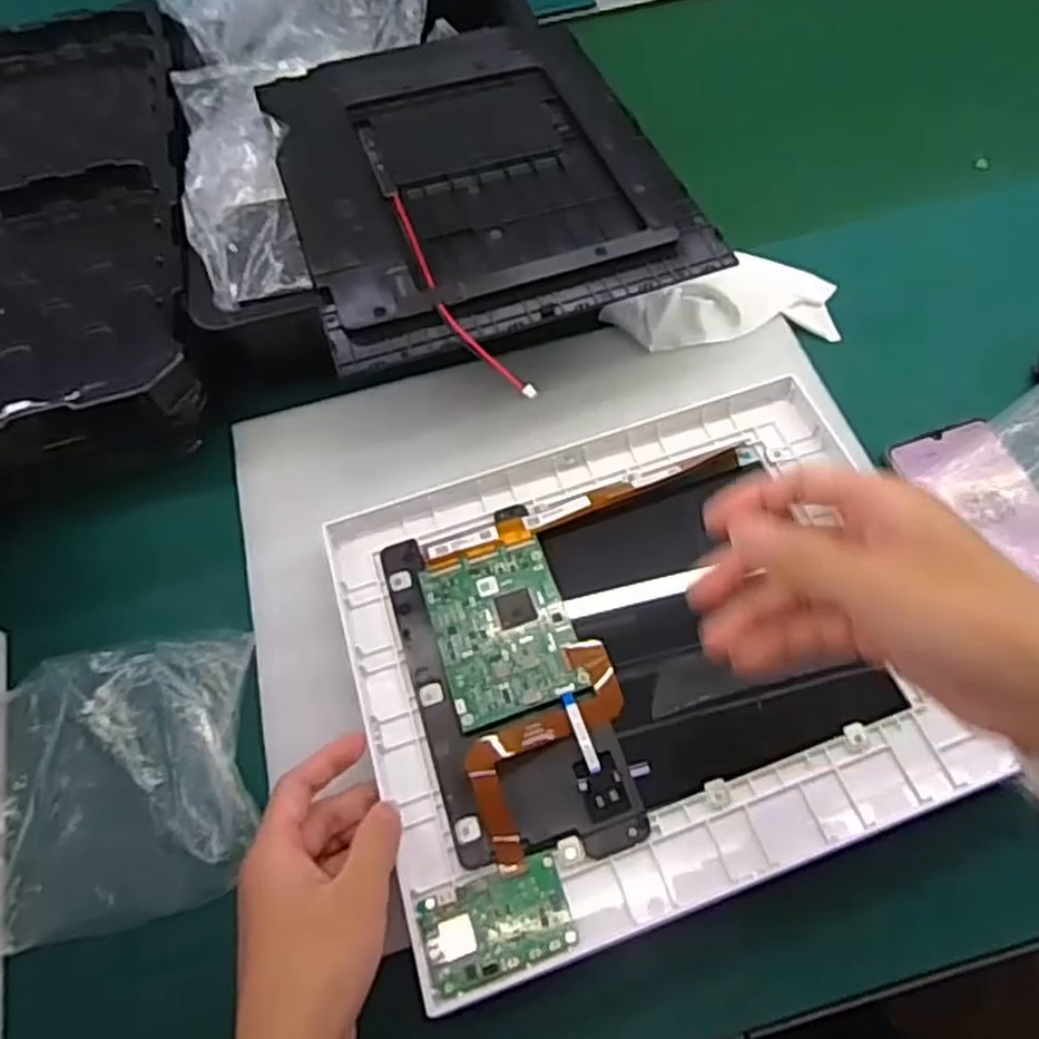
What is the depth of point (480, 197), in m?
0.545
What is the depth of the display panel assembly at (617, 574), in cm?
44.3
